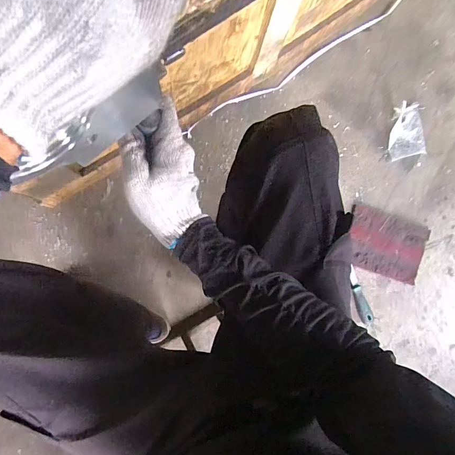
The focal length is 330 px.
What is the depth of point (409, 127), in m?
0.80
